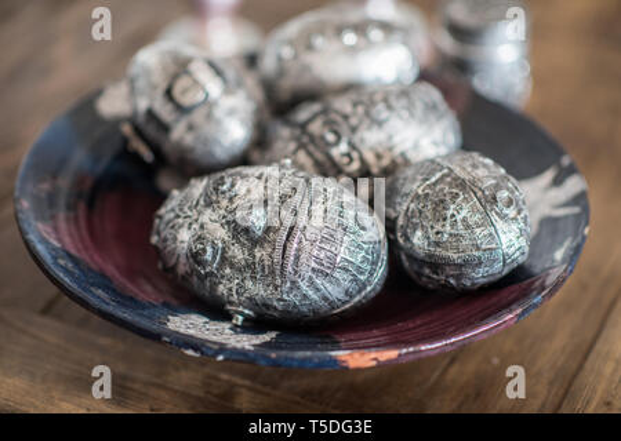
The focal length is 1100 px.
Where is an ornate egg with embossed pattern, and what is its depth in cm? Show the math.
Position in the image: (271, 244)
Edge pixels: (155, 225), (384, 261)
Size in the image = √((384 − 155)² + (261 − 225)²) = 232 px
True size ≈ 6.2 cm
Depth = focal length × true size ÷ size in the image = 1100 × 6.2 ÷ 232 = 29.4 cm
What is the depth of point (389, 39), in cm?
36.5
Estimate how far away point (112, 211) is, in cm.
35.3
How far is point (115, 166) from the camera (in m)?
0.368
